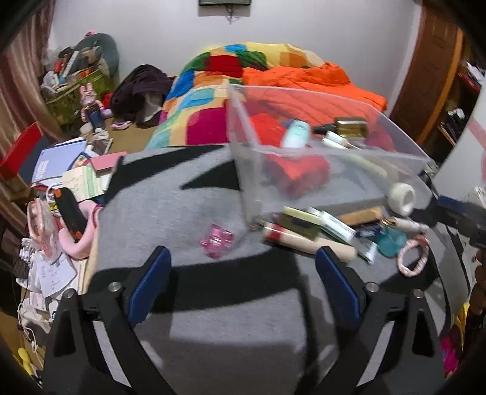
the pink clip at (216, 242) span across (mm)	19
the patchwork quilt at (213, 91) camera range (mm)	540
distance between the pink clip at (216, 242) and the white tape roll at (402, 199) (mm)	209
